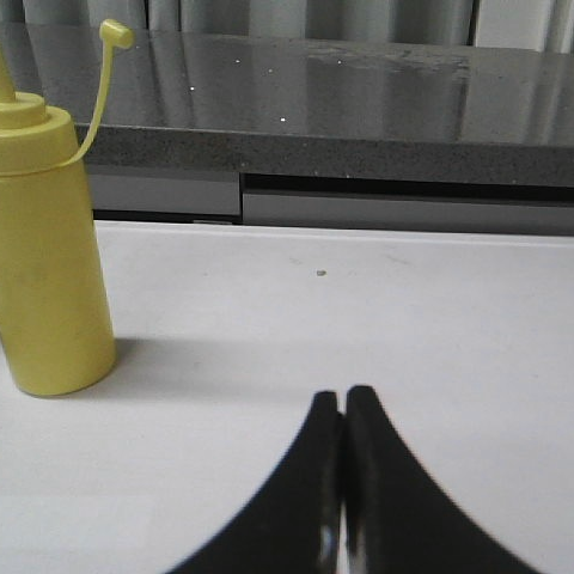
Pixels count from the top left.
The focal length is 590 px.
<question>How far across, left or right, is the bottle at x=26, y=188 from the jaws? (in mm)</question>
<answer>left by 161</answer>
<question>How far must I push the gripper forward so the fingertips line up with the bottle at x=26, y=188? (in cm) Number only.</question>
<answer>19.1</answer>
